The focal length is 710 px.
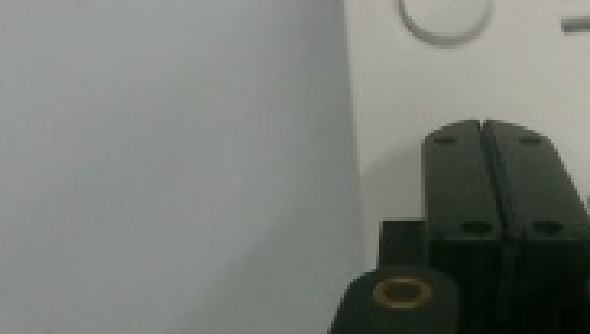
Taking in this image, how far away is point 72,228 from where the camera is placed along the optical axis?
0.15 meters

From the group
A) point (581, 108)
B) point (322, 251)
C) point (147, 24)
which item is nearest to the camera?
point (581, 108)

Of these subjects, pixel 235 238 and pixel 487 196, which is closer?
pixel 487 196

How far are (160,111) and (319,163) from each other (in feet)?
0.12

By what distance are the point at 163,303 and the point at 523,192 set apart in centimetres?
8.5

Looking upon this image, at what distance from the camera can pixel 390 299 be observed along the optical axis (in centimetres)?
7.3

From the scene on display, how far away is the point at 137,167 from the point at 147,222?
0.01 metres

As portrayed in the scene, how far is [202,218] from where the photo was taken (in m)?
0.15

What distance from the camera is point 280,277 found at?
141 millimetres

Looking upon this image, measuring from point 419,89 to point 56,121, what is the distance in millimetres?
81

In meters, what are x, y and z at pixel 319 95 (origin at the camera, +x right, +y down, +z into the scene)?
(0.006, -0.015, 0.148)

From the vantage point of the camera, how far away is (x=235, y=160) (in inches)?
5.87

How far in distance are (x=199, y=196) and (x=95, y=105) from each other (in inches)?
1.19

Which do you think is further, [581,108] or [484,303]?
[581,108]

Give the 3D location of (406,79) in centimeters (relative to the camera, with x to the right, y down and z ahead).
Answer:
(1.9, -1.5, 11.8)

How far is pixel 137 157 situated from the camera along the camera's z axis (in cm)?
15.4

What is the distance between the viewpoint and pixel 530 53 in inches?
4.49

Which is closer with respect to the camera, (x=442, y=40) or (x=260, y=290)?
(x=442, y=40)

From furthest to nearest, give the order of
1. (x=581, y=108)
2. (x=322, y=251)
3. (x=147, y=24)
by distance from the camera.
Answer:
(x=147, y=24) → (x=322, y=251) → (x=581, y=108)

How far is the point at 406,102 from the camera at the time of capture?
0.383ft

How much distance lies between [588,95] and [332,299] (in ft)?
0.20

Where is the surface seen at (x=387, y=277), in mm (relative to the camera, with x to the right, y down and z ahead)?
(10, 12, 76)

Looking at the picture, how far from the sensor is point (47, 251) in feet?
0.50
